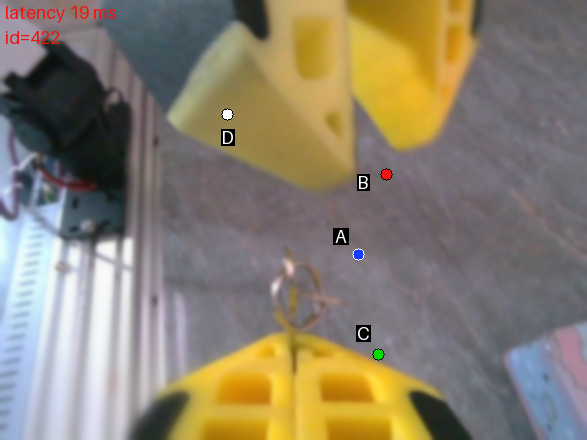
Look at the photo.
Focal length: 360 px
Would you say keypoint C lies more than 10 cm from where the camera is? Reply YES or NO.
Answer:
YES
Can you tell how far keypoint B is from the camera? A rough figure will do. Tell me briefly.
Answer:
Looks like 41 cm.
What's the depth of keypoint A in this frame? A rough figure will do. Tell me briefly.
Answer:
The camera is 37 cm from keypoint A.
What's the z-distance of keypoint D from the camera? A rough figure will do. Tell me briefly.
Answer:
Roughly 6 cm from the viewpoint.
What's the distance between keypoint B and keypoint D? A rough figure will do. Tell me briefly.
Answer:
Estimated: 37 cm.
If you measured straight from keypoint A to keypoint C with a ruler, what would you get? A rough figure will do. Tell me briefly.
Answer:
Just about 10 cm.
